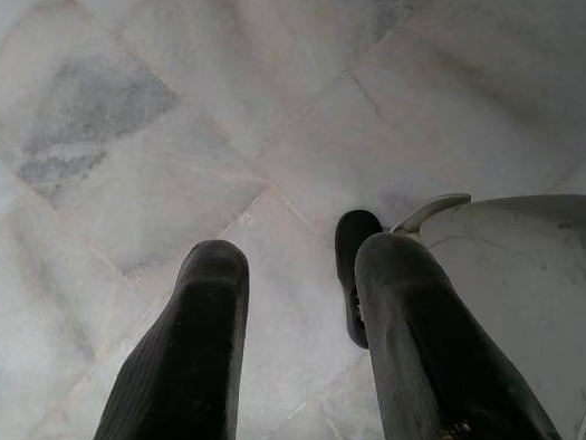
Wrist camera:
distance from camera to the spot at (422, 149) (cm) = 63
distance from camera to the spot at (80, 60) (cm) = 63
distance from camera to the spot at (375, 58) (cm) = 63
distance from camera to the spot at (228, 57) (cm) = 63
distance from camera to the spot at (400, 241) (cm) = 10
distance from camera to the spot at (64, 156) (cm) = 63
